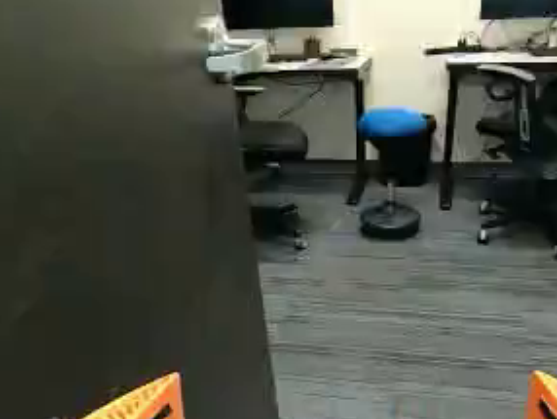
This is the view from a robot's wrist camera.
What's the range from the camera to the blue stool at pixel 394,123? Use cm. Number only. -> 213.3
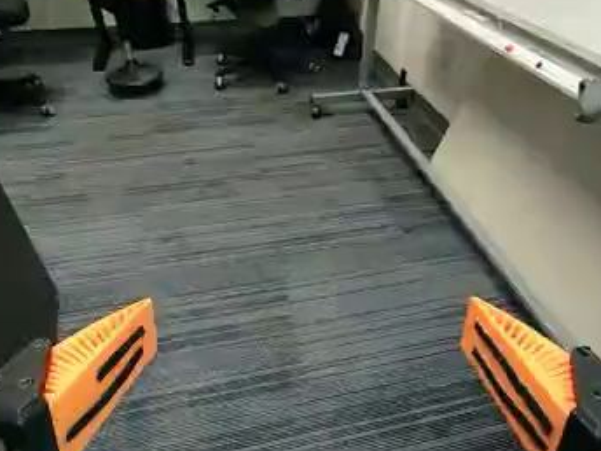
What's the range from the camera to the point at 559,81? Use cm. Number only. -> 85.3
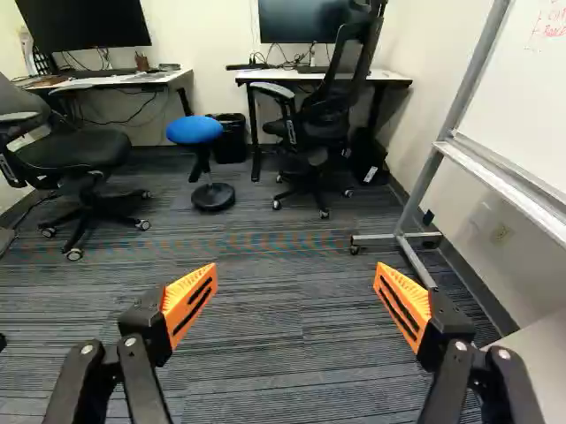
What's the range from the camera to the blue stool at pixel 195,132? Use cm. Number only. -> 118.4
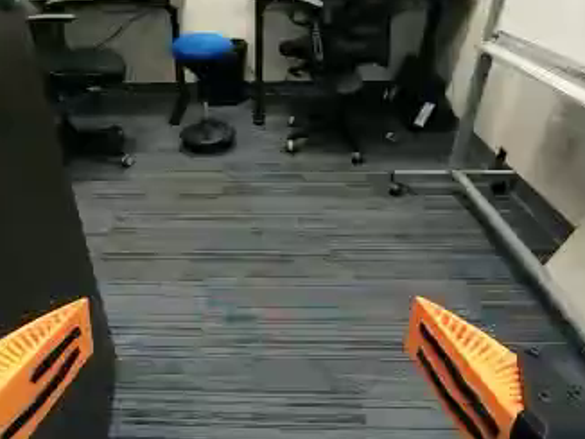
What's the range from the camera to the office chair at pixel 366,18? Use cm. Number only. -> 211.1
